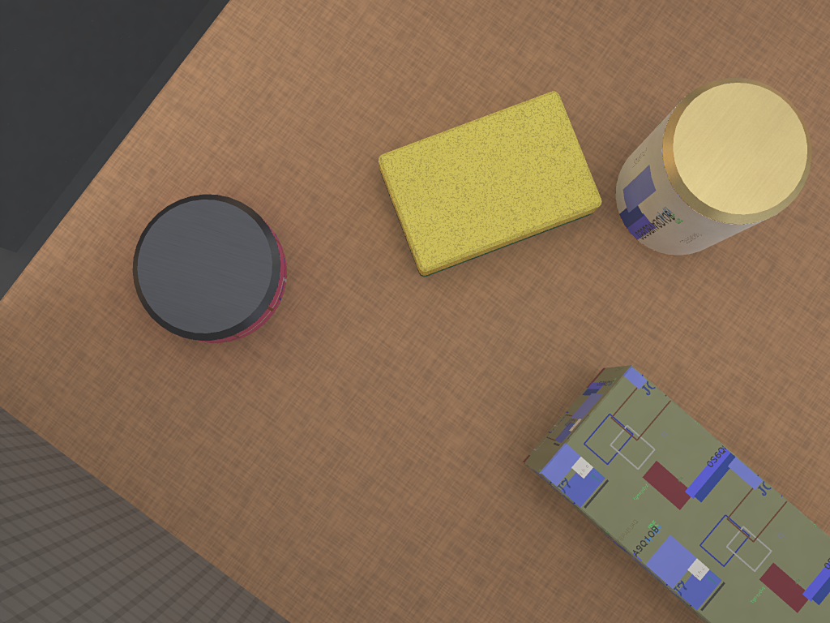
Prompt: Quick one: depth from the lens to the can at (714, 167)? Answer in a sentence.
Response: The can at (714, 167) sits about 43.1 cm away.

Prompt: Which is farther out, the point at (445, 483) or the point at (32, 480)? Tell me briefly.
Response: The point at (445, 483), by depth.

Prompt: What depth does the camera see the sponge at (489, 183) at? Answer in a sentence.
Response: The depth is 51.5 cm.

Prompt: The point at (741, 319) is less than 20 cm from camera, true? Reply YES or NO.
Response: NO

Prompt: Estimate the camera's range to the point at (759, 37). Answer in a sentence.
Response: That's 55.0 cm.

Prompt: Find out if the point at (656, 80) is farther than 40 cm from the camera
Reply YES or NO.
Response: YES

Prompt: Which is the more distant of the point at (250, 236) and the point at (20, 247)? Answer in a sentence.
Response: The point at (20, 247) sits farther back.

